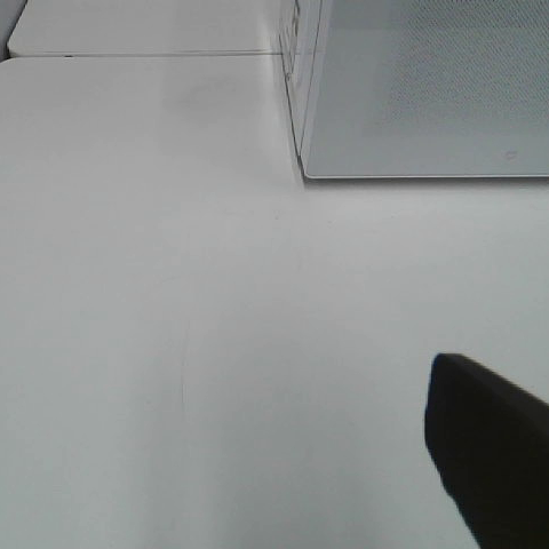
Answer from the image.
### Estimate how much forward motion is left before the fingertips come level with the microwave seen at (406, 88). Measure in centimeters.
36.6

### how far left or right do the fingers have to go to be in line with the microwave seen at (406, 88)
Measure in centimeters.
right by 17.3

